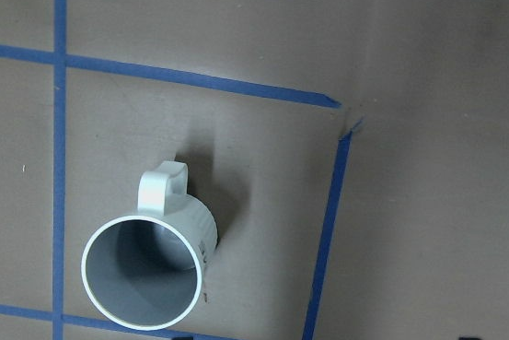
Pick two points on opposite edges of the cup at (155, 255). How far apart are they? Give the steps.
True size: about 11.6 cm
Edge pixels: (105, 315), (200, 202)
Apparent size = sqrt((200 - 105)^2 + (315 - 202)^2) = 148 px
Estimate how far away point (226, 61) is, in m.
0.344
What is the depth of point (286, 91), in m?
0.351
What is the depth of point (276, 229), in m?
0.385
